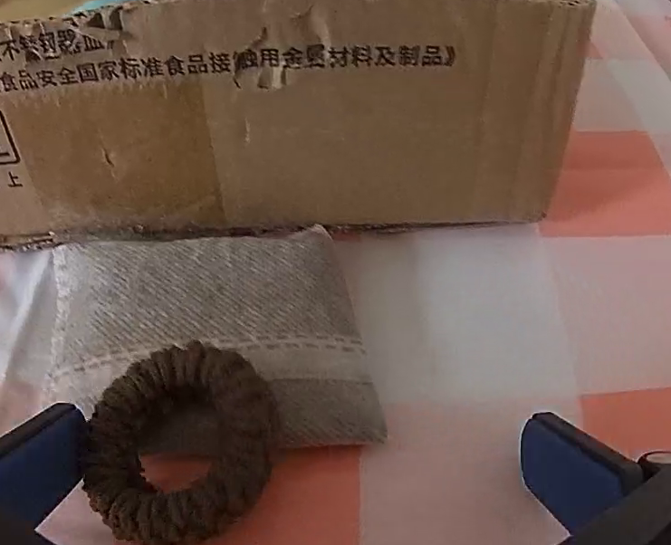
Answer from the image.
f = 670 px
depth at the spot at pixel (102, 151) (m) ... 0.175
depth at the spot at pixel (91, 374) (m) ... 0.166
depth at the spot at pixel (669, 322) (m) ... 0.179
